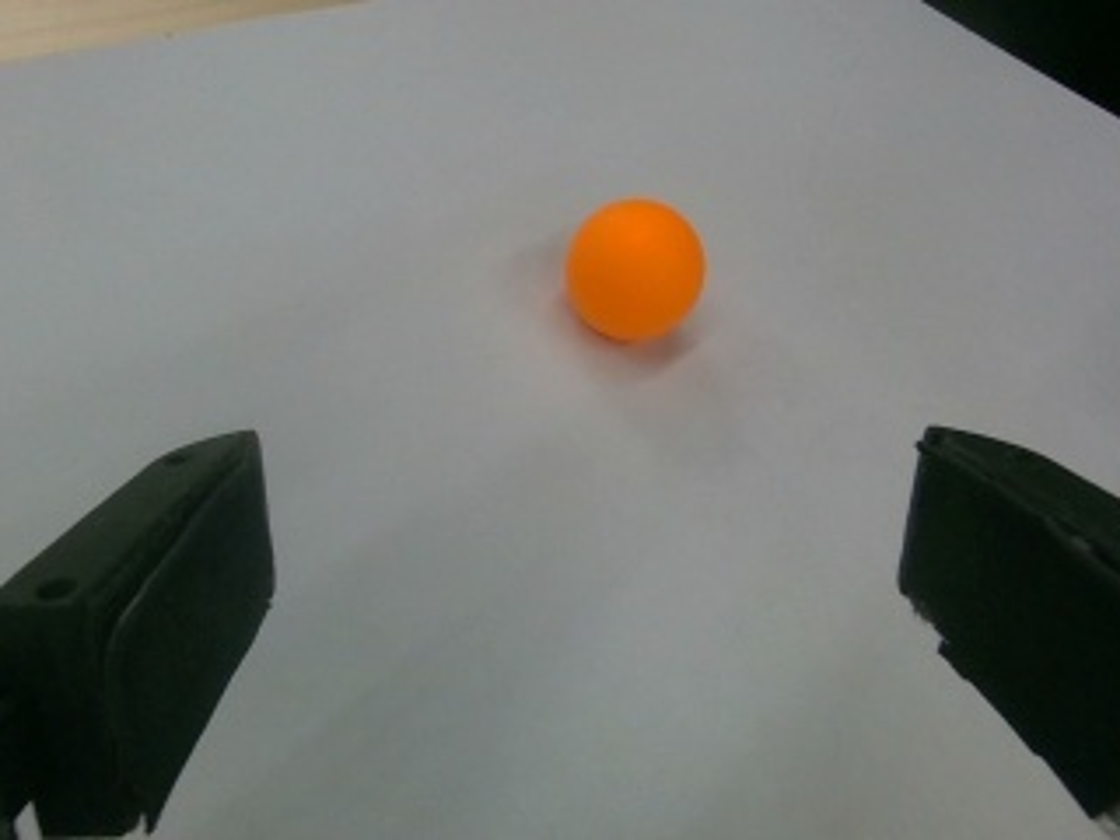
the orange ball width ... 37 millimetres
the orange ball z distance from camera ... 205 millimetres
